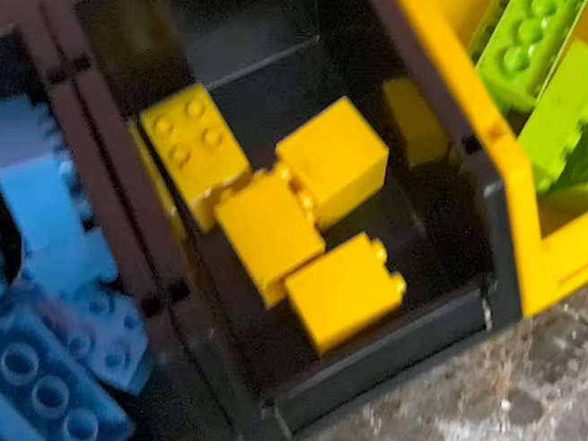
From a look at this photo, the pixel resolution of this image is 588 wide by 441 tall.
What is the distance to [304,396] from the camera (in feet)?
0.730

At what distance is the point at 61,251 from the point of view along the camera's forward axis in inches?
9.32

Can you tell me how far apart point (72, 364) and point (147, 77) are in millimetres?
124

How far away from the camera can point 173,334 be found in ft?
0.643

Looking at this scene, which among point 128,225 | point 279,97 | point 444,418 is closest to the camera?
point 128,225

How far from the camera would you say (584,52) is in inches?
10.74

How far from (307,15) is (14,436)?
8.40 inches

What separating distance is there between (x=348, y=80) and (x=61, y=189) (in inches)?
5.67

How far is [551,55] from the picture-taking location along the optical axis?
0.277 metres

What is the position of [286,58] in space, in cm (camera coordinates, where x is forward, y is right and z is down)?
(32.0, -0.2, -7.5)

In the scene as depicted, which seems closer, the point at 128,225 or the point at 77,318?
the point at 128,225

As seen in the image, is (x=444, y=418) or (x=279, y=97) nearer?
(x=444, y=418)

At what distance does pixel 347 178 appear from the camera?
26.0 cm

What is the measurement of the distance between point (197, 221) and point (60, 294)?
0.064 meters

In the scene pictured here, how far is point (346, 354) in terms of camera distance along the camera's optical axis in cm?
22.3

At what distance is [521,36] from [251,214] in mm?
145

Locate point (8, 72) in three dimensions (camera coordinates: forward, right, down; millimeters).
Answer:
(257, -109, -52)

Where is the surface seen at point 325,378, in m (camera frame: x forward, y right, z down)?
(0.222, 0.012, 0.056)

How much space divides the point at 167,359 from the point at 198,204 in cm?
9.3

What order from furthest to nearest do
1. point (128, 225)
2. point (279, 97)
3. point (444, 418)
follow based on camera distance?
point (279, 97)
point (444, 418)
point (128, 225)

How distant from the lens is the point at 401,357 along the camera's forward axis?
230 mm

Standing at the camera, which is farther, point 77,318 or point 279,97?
point 279,97

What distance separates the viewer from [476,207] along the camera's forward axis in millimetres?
216
